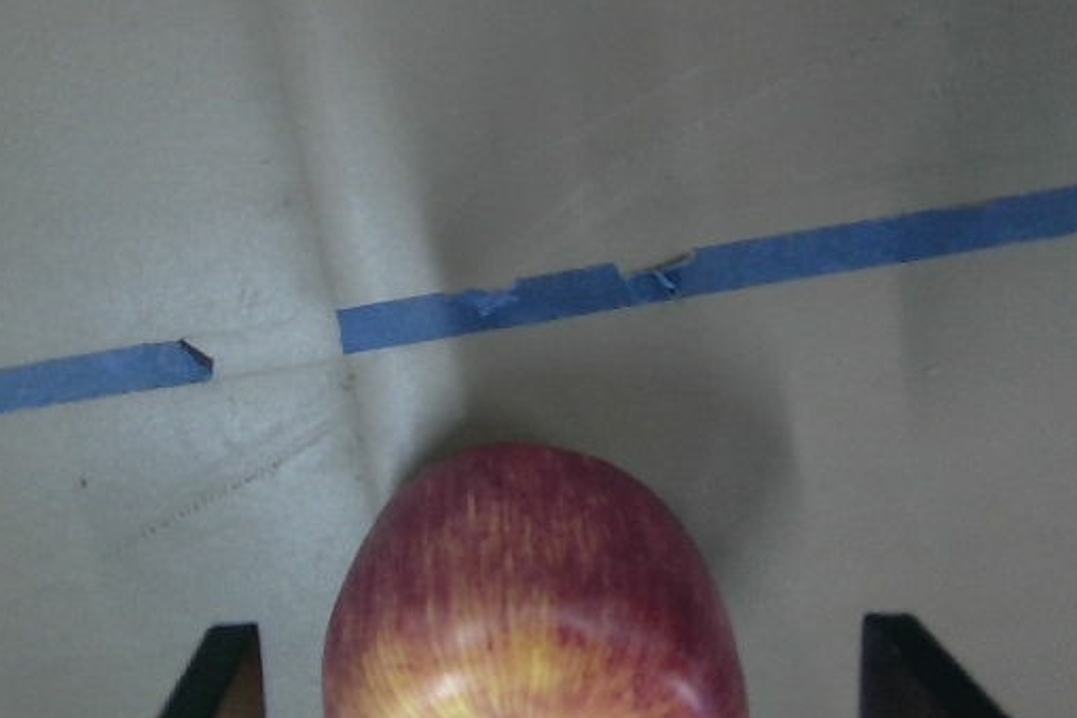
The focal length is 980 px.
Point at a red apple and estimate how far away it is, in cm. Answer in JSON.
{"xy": [532, 634], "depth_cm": 15.4}
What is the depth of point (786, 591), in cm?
21.9
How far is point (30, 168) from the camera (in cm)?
20.1
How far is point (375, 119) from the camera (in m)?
0.20
